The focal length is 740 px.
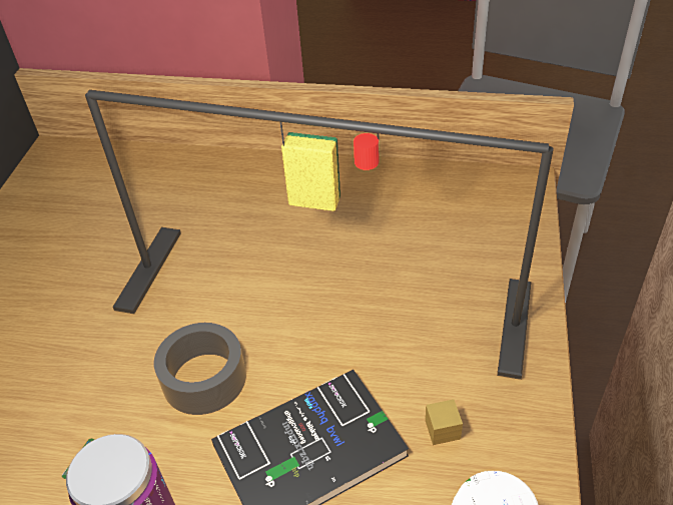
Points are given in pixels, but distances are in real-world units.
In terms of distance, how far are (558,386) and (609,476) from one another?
76.1 cm

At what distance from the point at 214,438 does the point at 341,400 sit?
0.497 ft

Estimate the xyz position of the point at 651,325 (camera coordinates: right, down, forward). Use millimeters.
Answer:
(565, 130, 1303)

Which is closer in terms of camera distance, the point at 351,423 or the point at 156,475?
the point at 156,475

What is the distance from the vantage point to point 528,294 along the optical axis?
992 mm

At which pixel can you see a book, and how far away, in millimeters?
(310, 446), 844 millimeters

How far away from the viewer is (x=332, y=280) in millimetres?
1046

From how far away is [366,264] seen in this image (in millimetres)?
1064

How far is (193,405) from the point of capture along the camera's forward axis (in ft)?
2.913

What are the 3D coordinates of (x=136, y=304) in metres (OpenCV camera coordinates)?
(-0.270, 0.070, 1.021)

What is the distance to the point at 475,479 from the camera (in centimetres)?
71.5

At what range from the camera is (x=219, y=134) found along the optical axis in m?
1.259

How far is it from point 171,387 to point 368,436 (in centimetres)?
23.5

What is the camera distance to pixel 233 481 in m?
0.820

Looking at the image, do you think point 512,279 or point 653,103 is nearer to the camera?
point 512,279

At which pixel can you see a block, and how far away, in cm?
(443, 422), 83.6 cm

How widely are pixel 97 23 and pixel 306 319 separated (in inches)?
39.97

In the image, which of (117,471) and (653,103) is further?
(653,103)

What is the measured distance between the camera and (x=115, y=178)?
94.9 cm

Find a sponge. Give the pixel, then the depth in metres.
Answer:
[311,170], 0.860 metres
